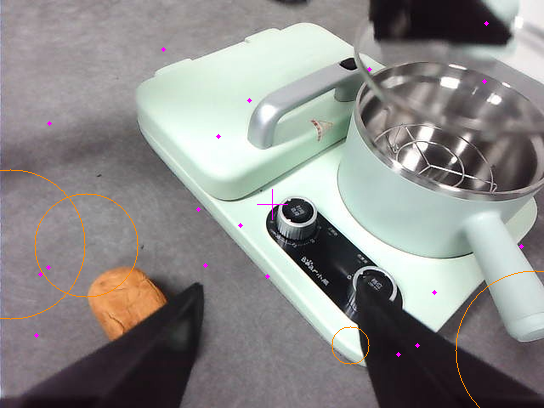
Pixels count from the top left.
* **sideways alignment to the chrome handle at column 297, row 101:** Right by 0.015 metres.
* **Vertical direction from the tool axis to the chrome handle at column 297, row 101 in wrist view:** Up.
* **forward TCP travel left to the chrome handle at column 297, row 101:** 0.237 metres.
